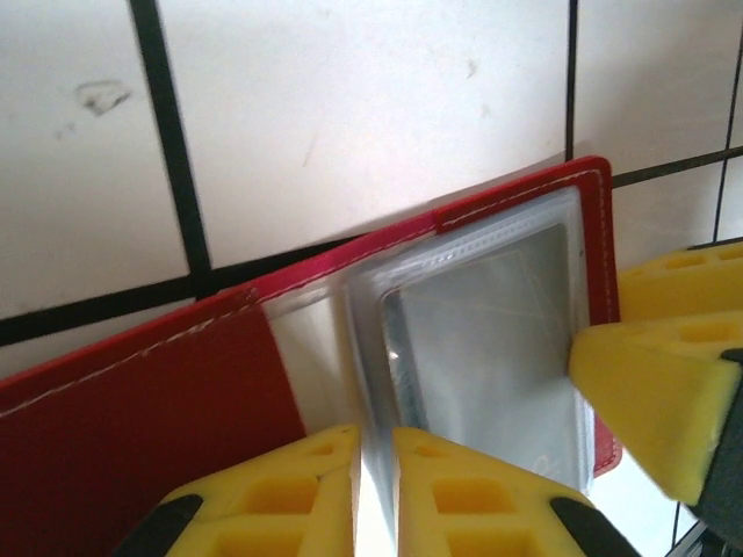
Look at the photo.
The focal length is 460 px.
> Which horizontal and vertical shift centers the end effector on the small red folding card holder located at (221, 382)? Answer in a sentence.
The move is 2.7 cm to the left and 2.2 cm up.
